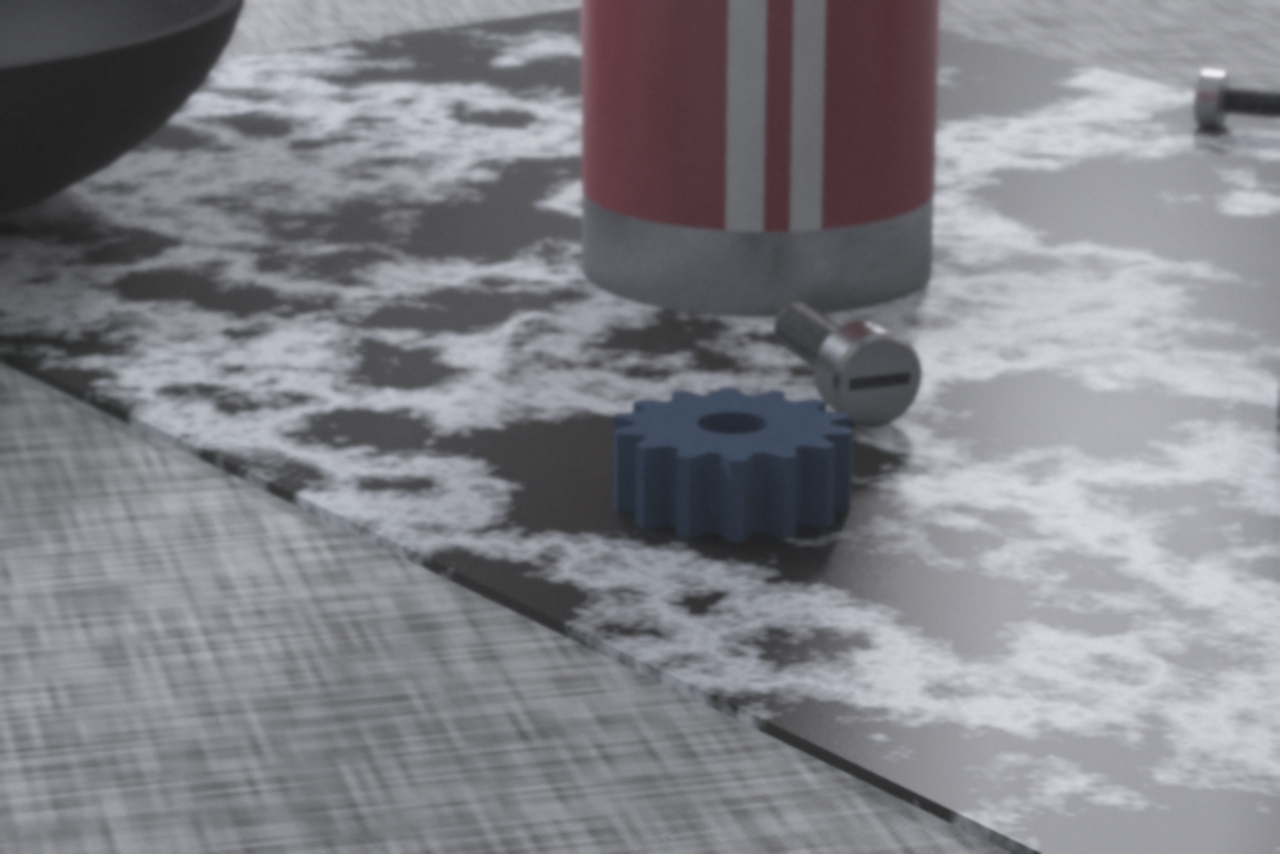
How far does point (703, 215) lie from the point of view of this shot?
Answer: around 641 mm
camera to the bolt at pixel (853, 364) distance pls
Answer: around 581 mm
Give me the range from the camera to the gear at pixel (732, 463).
Answer: around 532 mm
Checking: how far is point (503, 271) from my camera right now?
Answer: around 672 mm
Estimate depth: point (608, 614).
Answer: around 508 mm
closer to camera: point (185, 702) or point (740, 223)?
Answer: point (185, 702)
Range to point (654, 113)?
Answer: around 640 mm
depth of point (1272, 230)
Answer: around 701 mm
